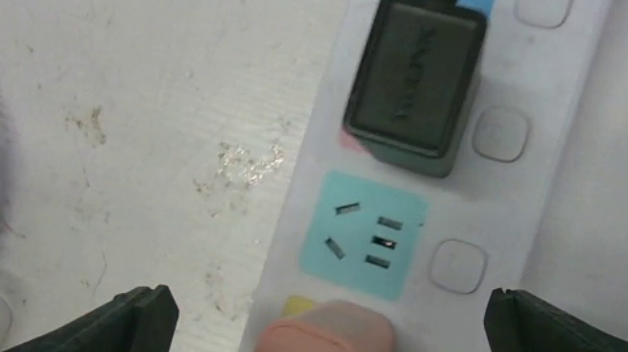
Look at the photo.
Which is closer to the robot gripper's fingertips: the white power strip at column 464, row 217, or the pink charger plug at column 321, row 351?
the pink charger plug
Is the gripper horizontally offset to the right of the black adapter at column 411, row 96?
no
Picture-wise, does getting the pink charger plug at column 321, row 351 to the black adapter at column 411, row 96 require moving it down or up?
up
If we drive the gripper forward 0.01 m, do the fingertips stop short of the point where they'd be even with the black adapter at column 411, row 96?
yes
